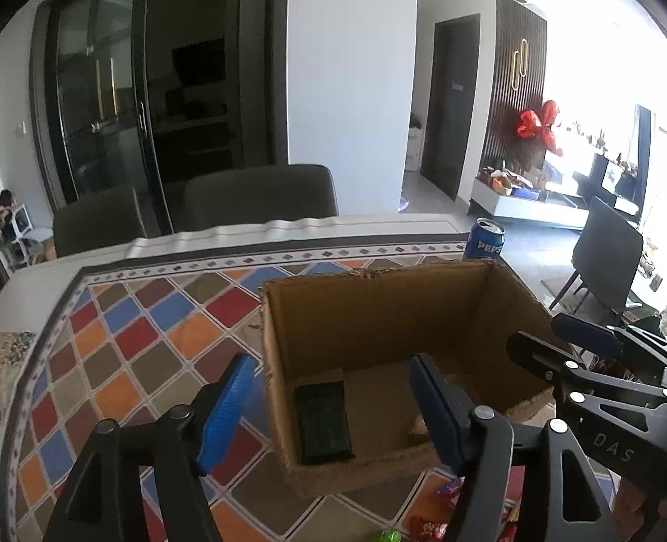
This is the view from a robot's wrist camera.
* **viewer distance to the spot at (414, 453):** 114 mm.
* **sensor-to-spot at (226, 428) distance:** 76 mm.
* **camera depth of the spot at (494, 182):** 1943 mm.
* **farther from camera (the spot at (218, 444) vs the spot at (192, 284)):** The spot at (192, 284).
